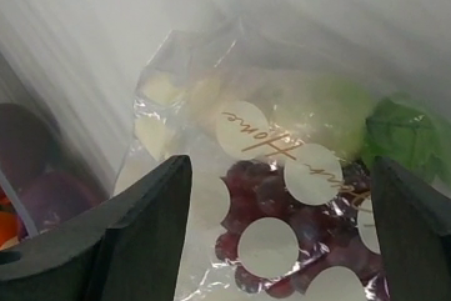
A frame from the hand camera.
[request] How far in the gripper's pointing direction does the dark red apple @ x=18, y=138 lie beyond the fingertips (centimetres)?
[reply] 17.2
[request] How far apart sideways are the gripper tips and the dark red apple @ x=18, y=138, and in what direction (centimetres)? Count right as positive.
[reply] -23.1
